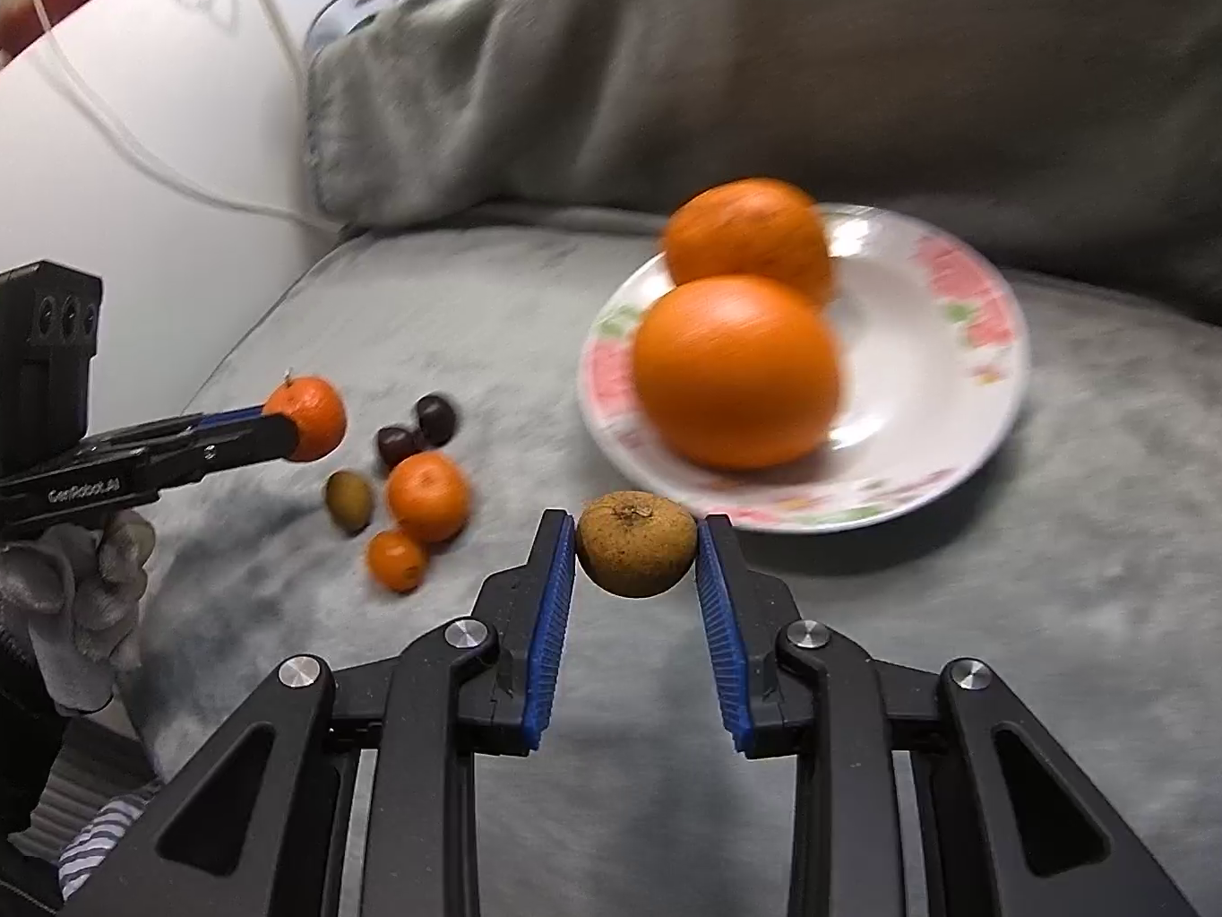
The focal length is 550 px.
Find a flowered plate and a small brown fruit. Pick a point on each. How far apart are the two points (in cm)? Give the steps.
Flowered plate: at (965, 362), depth: about 18.7 cm
Small brown fruit: at (635, 543), depth: about 11.6 cm
Difference in the image plane: about 13.7 cm
Depth difference = 18.7 - 11.6 = 7.1 cm
Total distance = sqrt(difference in the image plane^2 + depth difference^2) = sqrt(13.7^2 + 7.1^2) = 15.4 cm
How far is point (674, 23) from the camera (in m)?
0.233
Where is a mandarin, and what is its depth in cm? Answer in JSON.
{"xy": [426, 497], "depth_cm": 21.0}
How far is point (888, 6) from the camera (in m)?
0.178
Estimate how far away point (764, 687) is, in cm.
7.1
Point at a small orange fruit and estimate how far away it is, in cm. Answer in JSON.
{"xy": [398, 561], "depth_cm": 20.2}
